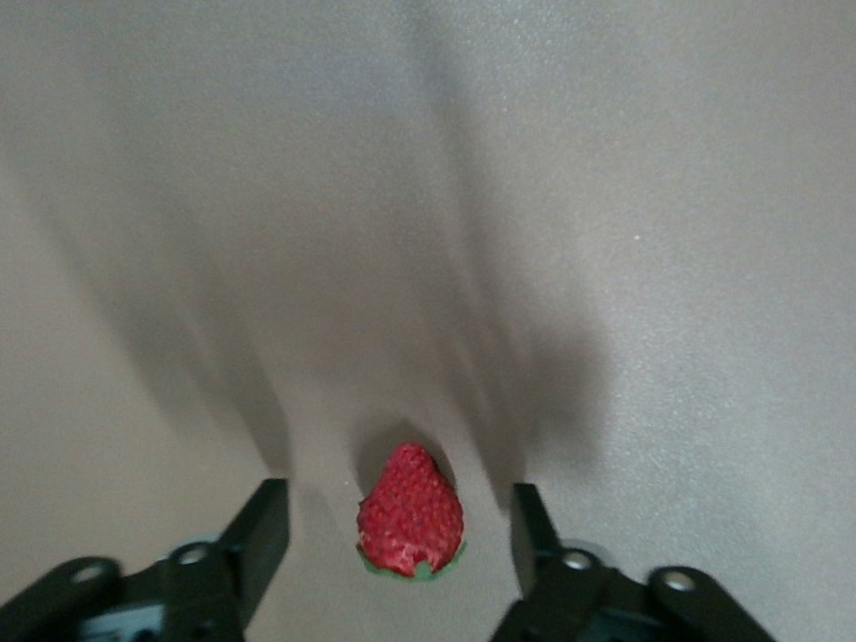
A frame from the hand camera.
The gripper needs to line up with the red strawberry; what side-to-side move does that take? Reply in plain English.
Roughly 0.5 cm right.
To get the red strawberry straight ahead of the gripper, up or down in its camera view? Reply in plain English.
Direction: up.
